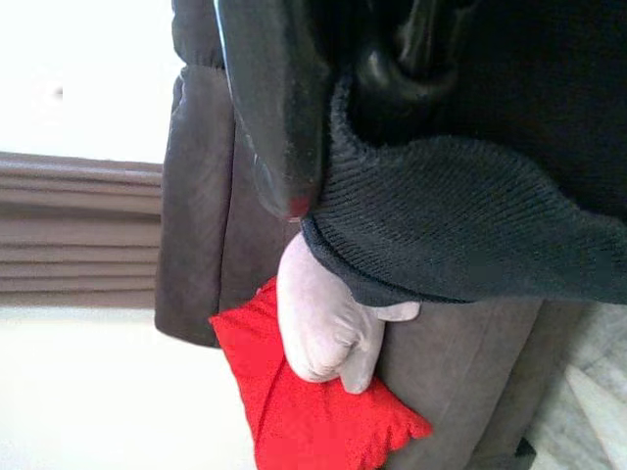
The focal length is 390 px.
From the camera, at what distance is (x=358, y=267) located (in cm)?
9.3

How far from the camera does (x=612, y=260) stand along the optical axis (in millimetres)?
65

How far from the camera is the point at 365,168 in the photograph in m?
0.060

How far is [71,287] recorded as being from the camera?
141.6cm

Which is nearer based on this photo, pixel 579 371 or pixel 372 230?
pixel 372 230

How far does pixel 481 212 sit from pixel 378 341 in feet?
2.014

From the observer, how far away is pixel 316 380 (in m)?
0.673

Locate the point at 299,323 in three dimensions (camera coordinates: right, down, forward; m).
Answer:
(-0.022, 0.136, 0.629)

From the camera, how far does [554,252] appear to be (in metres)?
0.067

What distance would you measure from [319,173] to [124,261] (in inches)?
60.89

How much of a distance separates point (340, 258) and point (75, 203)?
5.107ft

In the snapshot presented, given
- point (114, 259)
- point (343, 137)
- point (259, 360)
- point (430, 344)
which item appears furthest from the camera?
point (114, 259)

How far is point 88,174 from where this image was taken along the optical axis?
1329mm

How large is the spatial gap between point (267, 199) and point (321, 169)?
18mm

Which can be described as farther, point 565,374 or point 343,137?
point 565,374

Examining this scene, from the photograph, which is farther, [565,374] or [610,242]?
[565,374]

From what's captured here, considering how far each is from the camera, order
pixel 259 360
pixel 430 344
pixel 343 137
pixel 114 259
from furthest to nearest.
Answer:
1. pixel 114 259
2. pixel 259 360
3. pixel 430 344
4. pixel 343 137

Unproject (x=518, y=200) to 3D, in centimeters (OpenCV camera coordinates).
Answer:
(3.3, -0.6, 6.1)

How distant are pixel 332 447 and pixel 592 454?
1.877ft

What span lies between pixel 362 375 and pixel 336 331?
0.102 meters

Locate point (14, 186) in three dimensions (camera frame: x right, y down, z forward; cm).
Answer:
(-101.1, -17.7, 131.1)

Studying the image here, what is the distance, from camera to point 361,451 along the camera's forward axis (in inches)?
24.52

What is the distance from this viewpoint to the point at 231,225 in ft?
3.171
